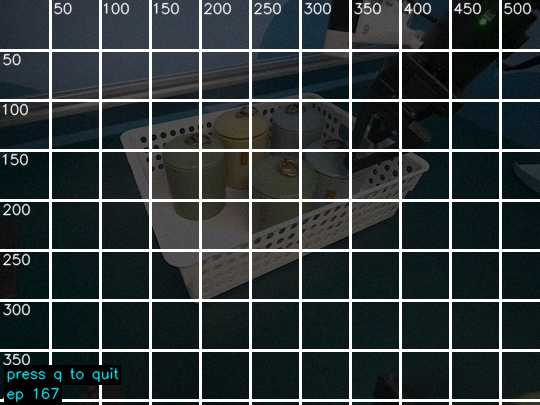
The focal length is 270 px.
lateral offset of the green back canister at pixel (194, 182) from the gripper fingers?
Lining my fingers up with the green back canister at pixel (194, 182) takes a sideways move of 2.6 inches left.
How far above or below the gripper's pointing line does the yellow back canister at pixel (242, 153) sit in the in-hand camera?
In the tool frame, the up-or-down offset from the tool line to the yellow back canister at pixel (242, 153) is 0.3 inches up.
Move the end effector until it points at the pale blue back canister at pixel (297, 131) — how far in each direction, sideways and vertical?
Lining up the fingers on the pale blue back canister at pixel (297, 131) means moving them 2.7 inches right and 1.4 inches up.
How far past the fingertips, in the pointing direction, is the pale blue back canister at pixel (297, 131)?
Counting only the direction the gripper points, the pale blue back canister at pixel (297, 131) is ahead of the jaw tips by 13.0 inches.
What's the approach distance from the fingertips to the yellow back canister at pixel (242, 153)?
The yellow back canister at pixel (242, 153) lies ahead of the gripper tips, along the gripper axis, by 12.6 inches.
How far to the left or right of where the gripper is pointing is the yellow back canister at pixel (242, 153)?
The left/right gap between the gripper fingers and the yellow back canister at pixel (242, 153) measures 0.3 inches left.
